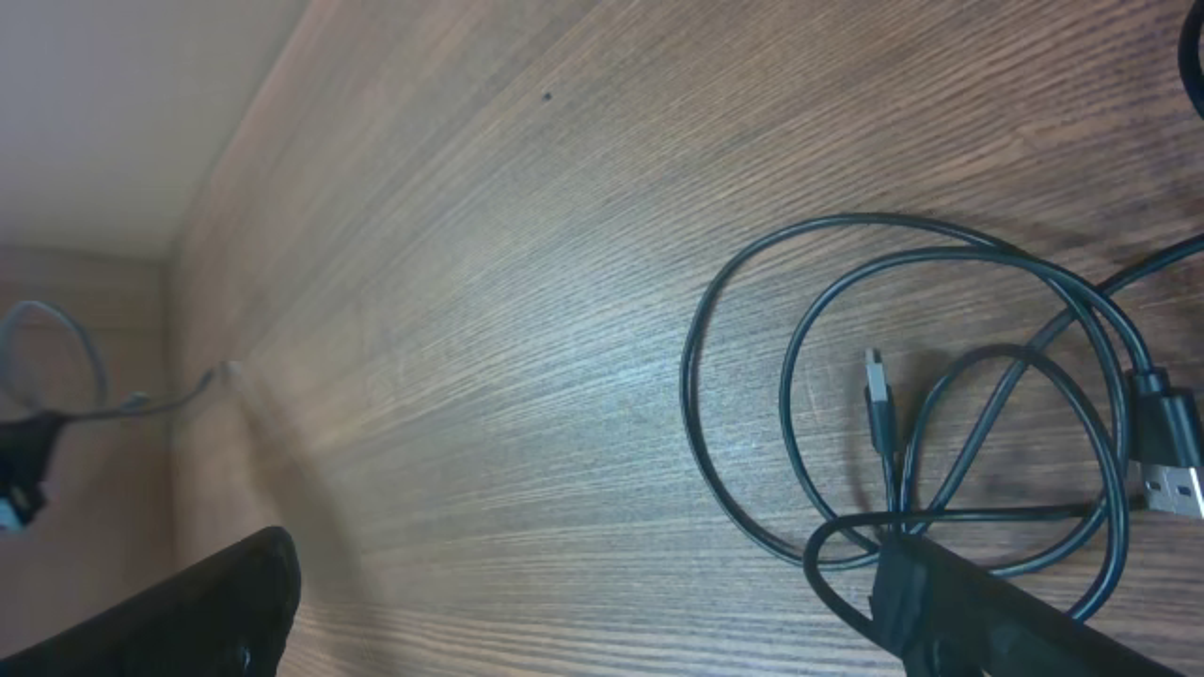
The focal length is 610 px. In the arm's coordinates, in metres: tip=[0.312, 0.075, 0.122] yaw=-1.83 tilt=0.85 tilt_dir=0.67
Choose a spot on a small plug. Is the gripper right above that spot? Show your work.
Small plug: at (1169, 439)
Where the gripper would land: (878, 460)
Offset right in the picture ≈ 0.067 m
Offset up in the picture ≈ 0.014 m
Picture right, in the arm's axes = (cos(yaw), sin(yaw)) = (cos(-1.83), sin(-1.83)) = (-0.256, -0.967)
Picture up, in the arm's axes = (-sin(yaw), cos(yaw)) = (0.967, -0.256)
Move = offset right · picture right + offset up · picture up = 0.067 · (-0.256, -0.967) + 0.014 · (0.967, -0.256) = (-0.004, -0.068) m
Goal = tip + move = (0.312, 0.075) + (-0.004, -0.068) = (0.308, 0.007) m
Length of the move = √((-0.004)² + (-0.068)²) = 0.068 m
Lined up (within 0.02 m)? 0.068 ≥ 0.02, so no
